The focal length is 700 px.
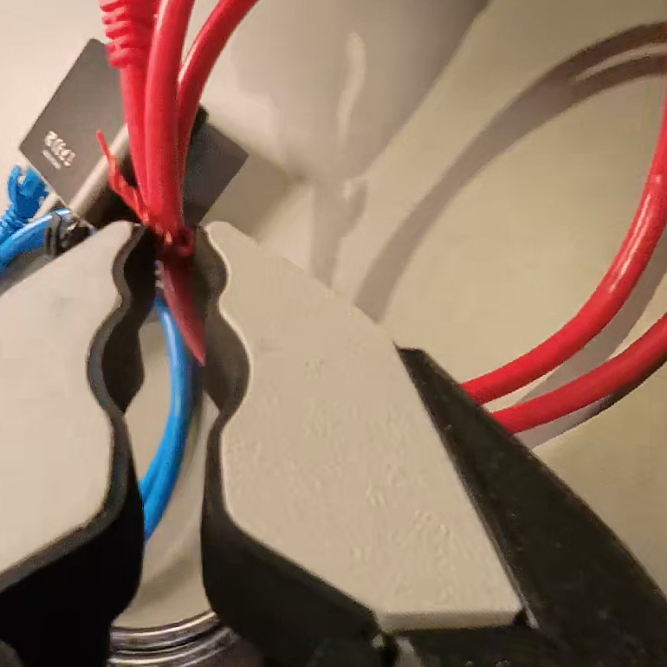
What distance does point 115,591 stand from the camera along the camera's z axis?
2.96 inches

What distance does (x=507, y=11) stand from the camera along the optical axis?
0.210 metres

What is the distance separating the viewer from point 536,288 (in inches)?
7.54

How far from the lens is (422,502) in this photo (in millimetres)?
79
